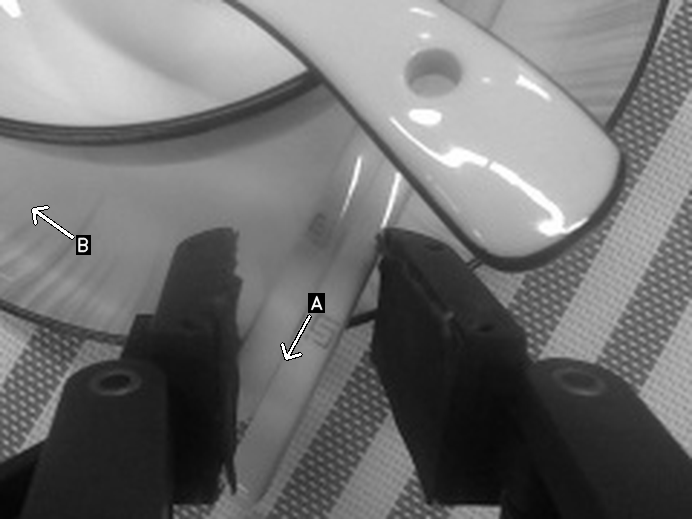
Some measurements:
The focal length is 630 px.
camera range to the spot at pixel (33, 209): 12.7cm
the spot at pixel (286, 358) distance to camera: 9.3cm
